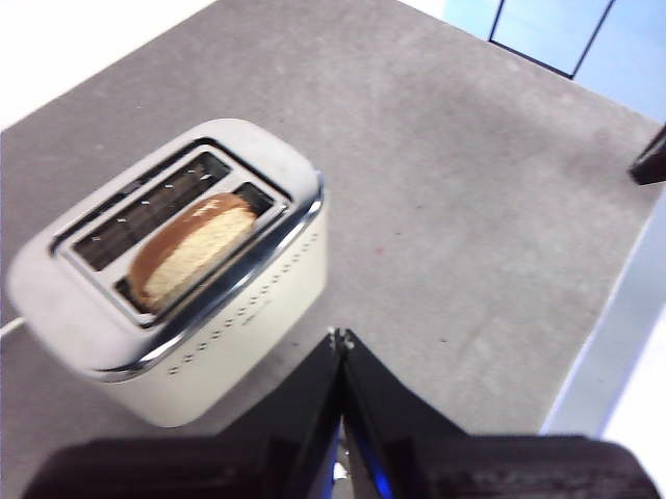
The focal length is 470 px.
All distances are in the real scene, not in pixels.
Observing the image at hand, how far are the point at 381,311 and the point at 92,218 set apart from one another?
0.314 meters

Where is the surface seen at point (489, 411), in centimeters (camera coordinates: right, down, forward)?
(15.5, 16.8, 49.5)

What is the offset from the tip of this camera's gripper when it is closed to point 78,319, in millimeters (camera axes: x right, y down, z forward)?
(-189, 23, 209)

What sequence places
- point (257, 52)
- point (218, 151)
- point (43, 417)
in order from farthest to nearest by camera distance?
point (257, 52), point (43, 417), point (218, 151)

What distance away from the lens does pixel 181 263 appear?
345 millimetres

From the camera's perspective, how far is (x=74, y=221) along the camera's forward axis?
1.278 feet

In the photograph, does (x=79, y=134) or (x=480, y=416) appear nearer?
(x=480, y=416)

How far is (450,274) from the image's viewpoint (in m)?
0.579

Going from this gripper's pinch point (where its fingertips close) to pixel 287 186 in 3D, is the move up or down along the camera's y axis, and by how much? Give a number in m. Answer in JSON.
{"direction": "up", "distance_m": 0.083}

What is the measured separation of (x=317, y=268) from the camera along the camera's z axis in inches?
19.01

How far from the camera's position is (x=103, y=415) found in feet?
1.574

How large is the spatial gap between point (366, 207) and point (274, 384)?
0.259 metres

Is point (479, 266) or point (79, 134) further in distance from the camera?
point (79, 134)

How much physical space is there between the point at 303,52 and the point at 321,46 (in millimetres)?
35

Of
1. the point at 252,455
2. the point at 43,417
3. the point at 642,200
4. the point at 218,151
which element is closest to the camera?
the point at 252,455

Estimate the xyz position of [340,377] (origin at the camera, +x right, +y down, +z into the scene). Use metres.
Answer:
(0.000, 0.030, 0.112)

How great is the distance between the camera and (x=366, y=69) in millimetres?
778

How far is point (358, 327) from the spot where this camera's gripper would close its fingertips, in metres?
0.412

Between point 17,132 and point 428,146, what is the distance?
23.03 inches

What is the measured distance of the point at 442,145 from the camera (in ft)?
2.272

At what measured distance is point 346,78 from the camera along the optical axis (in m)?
0.764

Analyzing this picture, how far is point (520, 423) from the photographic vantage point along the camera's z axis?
49.0cm

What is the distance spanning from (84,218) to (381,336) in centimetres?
31.9

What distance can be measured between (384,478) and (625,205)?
688 millimetres

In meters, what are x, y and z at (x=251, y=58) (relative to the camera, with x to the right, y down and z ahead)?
(-0.147, -0.315, 0.778)

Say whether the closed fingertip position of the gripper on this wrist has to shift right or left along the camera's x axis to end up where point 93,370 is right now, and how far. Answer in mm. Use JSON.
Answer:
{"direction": "left", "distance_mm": 170}

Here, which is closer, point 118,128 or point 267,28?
point 118,128
